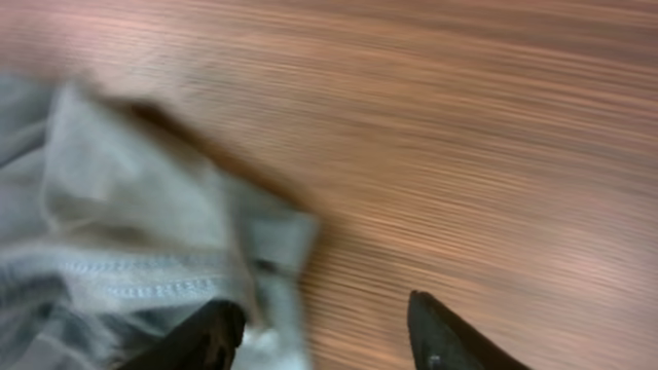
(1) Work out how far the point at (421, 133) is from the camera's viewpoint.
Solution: 139 mm
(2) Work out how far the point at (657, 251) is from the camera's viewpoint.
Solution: 128 mm
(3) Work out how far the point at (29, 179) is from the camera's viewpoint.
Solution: 163 mm
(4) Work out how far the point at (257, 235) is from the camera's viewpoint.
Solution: 145 mm
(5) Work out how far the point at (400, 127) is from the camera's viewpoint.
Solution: 140 mm
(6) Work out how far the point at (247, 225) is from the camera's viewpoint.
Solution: 144 mm
